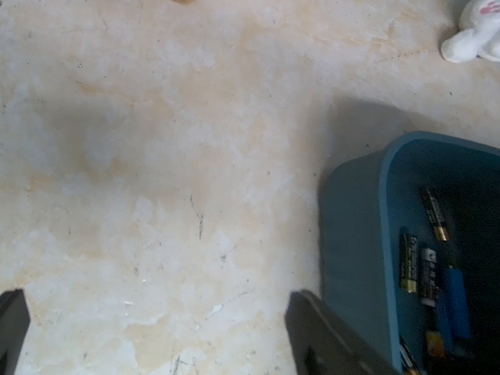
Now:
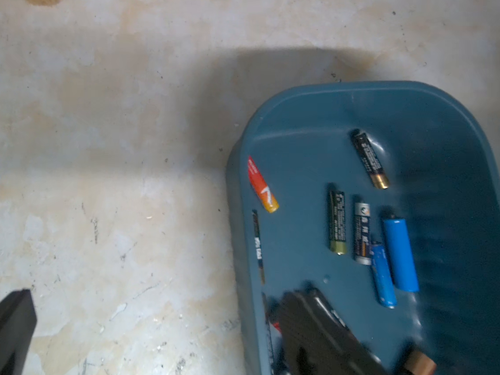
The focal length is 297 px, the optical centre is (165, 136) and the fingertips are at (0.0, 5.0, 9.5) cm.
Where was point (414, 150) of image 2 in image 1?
[476, 211]
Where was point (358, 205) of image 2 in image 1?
[426, 251]
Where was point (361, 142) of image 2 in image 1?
[429, 195]
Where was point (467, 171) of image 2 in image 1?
out of view
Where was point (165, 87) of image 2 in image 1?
[272, 105]
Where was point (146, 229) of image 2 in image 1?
[246, 235]
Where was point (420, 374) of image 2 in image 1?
out of view
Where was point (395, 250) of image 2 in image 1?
[453, 298]
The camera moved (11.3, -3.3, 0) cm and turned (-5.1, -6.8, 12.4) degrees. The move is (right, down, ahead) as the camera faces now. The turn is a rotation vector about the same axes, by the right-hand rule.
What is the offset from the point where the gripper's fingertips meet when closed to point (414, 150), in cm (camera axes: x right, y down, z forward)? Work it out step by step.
Same point in image 1: (476, 211)
Lens distortion: small
With the camera's turn undone = (476, 211) rotated by (5.1, 6.8, -12.4) degrees = (565, 111)
Shift in x = 565 - 414 = 151 px
Pixels from centre = 565 - 165 = 400 px
Depth = (focal length · move right - pixels from centre · move ahead) / shift = (297 · 11.3 - 400 · 0) / 151 = (3356.1 - 0) / 151 = 3356.1 / 151 = 22.2 cm
Right of the camera = (x - centre x) · depth / focal length = (414 - 165) · 22.2 / 297 = 18.6 cm
Down from the camera = (y - centre y) · depth / focal length = (150 - 136) · 22.2 / 297 = 1.0 cm
Offset = (right, down, depth) - fingertips = (18.6, 1.0, 22.2) - (0.0, 5.0, 9.5) = (18.6, -4.0, 12.7) cm
Between the fingers? no
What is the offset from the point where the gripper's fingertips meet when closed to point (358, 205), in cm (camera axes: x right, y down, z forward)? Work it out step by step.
Same point in image 1: (426, 251)
Lens distortion: small
With the camera's turn undone = (426, 251) rotated by (5.1, 6.8, -12.4) degrees = (507, 166)
Shift in x = 507 - 358 = 149 px
Pixels from centre = 507 - 165 = 342 px
Depth = (focal length · move right - pixels from centre · move ahead) / shift = (297 · 11.3 - 342 · 0) / 149 = (3356.1 - 0) / 149 = 3356.1 / 149 = 22.5 cm
Right of the camera ≈ 14.6 cm
Down from the camera ≈ 5.0 cm
Offset = (right, down, depth) - fingertips = (14.6, 5.0, 22.5) - (0.0, 5.0, 9.5) = (14.6, 0.0, 13.0) cm
Between the fingers? no
